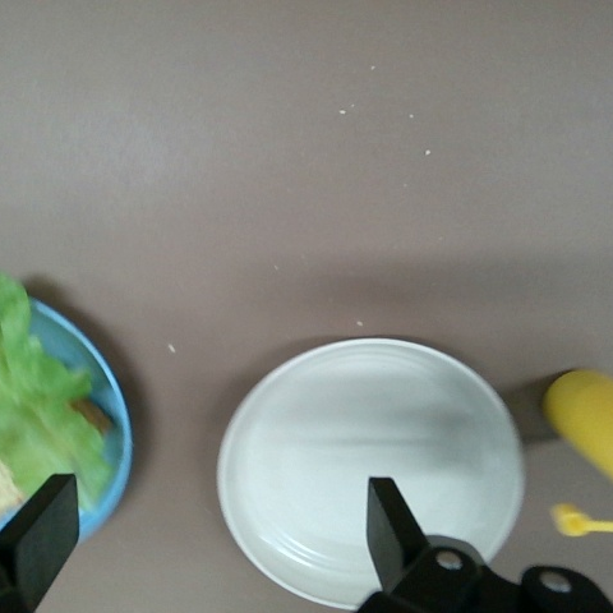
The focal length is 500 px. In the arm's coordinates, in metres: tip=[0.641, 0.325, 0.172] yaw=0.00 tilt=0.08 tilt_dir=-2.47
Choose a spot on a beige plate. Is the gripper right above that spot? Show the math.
Beige plate: pixel (372, 466)
Spot straight below the gripper: (258, 353)
Error right in the picture ≈ 0.078 m
Error up in the picture ≈ -0.079 m
Picture right, in the arm's axes = (cos(yaw), sin(yaw)) = (cos(0.00), sin(0.00)) = (1.000, 0.000)
Picture up, in the arm's axes = (-sin(yaw), cos(yaw)) = (0.000, 1.000)
Move = error right × picture right + error up × picture up = 0.078 × (1.000, 0.000) + (-0.079) × (0.000, 1.000) = (0.078, -0.079) m
New position = tip + move = (0.641, 0.325) + (0.078, -0.079) = (0.719, 0.246) m
Length of the move = √(0.078² + (-0.079)²) = 0.111 m
Lined up (within 0.02 m)? 0.111 ≥ 0.02, so no
